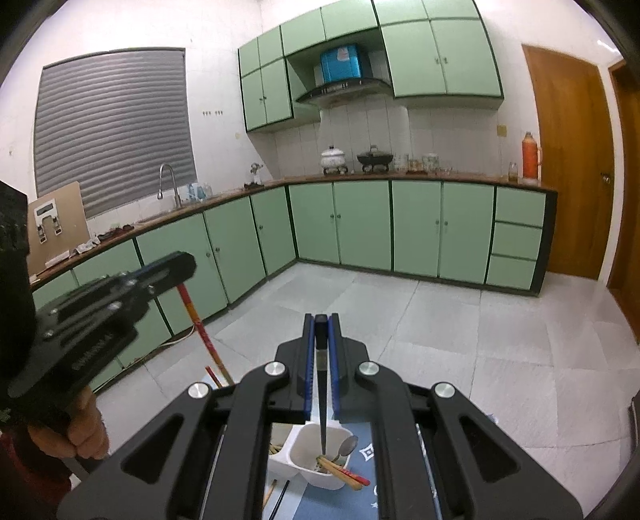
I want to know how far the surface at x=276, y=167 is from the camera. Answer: 266 cm
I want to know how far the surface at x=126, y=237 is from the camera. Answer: 105 cm
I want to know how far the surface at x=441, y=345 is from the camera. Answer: 113 cm
